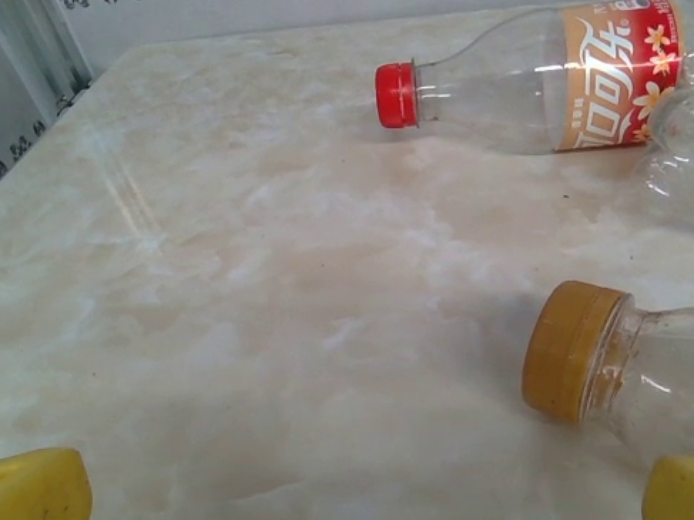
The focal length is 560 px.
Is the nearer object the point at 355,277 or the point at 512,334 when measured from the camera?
the point at 512,334

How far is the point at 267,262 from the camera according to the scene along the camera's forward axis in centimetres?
24.7

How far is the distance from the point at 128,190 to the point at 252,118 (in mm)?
87

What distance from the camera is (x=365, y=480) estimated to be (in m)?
0.17

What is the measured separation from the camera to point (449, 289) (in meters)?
0.22

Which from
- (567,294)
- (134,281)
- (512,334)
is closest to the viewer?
(567,294)

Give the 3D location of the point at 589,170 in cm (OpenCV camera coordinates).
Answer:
(11.2, -4.2, 25.7)

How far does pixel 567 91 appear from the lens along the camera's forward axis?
0.24 metres

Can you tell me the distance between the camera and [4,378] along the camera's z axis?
0.22 meters

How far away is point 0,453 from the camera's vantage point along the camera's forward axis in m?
0.20

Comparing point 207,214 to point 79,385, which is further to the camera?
point 207,214

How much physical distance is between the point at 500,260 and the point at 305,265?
81mm

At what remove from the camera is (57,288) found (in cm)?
25.7

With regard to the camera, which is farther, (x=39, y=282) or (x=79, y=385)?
(x=39, y=282)

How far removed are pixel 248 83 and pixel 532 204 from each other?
22.3 cm

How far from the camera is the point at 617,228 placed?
227 mm

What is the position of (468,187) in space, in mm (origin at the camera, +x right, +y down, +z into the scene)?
(57, -34, 263)

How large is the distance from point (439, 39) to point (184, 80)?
0.597 ft

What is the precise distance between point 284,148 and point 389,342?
153 mm

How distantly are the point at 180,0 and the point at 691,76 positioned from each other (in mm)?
371

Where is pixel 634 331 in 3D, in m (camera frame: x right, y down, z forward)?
(0.081, 0.020, 0.154)

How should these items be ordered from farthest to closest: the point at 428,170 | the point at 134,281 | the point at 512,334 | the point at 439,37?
1. the point at 439,37
2. the point at 428,170
3. the point at 134,281
4. the point at 512,334

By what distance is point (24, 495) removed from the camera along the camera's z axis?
0.08 m
